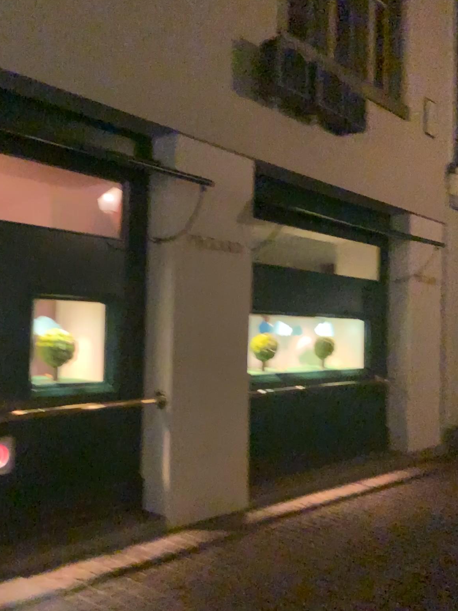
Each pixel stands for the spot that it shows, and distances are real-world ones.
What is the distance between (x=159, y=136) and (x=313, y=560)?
325 cm

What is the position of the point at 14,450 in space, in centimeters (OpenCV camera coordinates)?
(-146, 99, 429)

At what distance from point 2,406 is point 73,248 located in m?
1.24

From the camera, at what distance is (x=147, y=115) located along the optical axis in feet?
15.5

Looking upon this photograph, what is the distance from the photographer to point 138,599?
12.0 ft

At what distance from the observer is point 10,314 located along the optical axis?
427 cm

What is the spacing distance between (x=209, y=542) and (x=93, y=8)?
12.8 ft

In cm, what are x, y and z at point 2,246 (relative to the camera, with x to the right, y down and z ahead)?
(-151, -40, 421)

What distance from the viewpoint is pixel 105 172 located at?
468 centimetres

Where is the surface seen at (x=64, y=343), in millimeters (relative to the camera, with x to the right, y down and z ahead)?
(-1228, 287, 4705)

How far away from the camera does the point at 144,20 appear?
187 inches

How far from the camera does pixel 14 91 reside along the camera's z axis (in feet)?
13.1

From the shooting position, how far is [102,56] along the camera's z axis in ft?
14.5

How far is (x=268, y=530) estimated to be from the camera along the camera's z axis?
4.97 metres

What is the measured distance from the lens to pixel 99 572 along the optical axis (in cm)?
396
